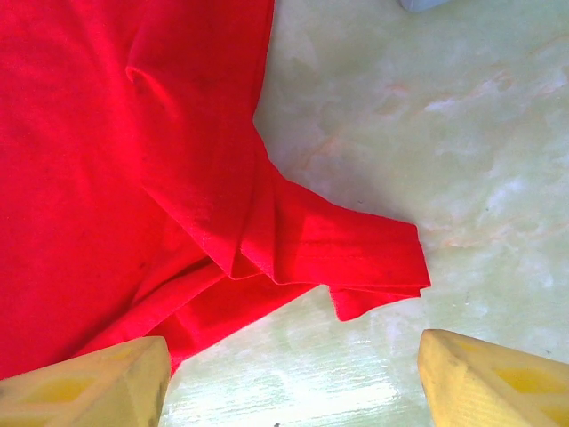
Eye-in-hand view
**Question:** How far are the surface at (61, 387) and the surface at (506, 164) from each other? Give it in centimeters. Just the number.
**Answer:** 19.3

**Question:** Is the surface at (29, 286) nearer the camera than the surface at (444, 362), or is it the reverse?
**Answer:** surface at (444, 362)

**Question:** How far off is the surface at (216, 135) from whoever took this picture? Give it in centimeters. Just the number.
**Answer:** 14.4

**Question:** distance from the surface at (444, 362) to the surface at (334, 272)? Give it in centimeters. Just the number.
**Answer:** 8.3

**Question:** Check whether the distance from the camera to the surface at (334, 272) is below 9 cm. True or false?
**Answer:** False.

